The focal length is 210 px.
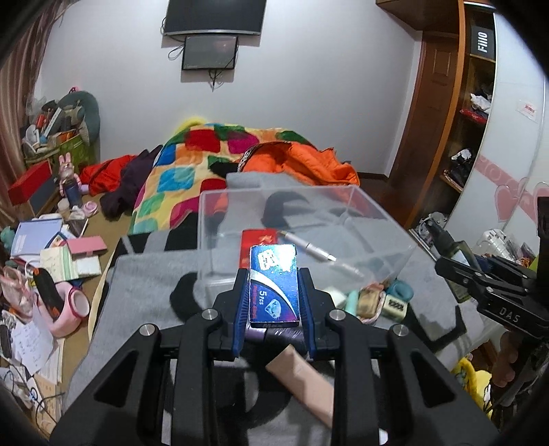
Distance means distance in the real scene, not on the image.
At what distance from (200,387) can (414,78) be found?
2.748 metres

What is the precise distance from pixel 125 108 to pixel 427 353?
1.956 m

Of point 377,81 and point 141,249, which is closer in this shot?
point 141,249

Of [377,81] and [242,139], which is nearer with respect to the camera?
[242,139]

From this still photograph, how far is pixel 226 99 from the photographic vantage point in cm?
146.1

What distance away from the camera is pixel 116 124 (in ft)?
4.077

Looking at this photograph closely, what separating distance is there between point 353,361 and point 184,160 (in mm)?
796

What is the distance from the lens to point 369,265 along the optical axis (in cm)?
21.8

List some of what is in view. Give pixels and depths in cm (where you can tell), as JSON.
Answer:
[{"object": "small blue box", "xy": [273, 286], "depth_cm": 10.8}, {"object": "silver pen", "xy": [318, 251], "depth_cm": 29.9}, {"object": "grey blanket", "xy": [137, 295], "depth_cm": 20.9}, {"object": "red packet", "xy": [256, 240]}, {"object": "colourful quilt", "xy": [178, 172], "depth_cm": 66.5}, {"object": "cluttered side table", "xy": [51, 261]}]

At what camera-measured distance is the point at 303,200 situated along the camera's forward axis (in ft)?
1.105

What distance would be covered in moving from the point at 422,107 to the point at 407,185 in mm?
928

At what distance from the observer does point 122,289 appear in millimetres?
211

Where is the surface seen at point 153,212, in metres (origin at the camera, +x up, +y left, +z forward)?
(0.024, 0.335, 0.515)

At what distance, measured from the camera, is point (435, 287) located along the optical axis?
26.3cm

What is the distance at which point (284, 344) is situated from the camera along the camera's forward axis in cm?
17.3

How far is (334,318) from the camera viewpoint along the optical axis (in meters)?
0.072

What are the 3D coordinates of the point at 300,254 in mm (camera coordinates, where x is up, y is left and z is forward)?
(-49, -38, 306)

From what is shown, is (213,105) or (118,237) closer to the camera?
(118,237)
